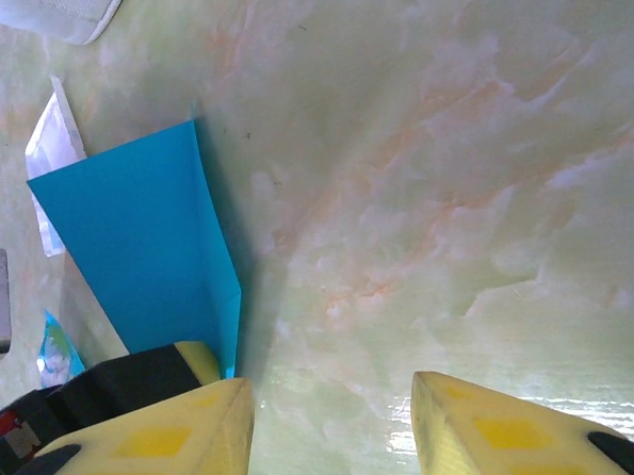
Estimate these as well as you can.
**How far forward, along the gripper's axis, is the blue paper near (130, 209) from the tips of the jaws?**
0.120 m

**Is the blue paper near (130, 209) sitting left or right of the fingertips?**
left

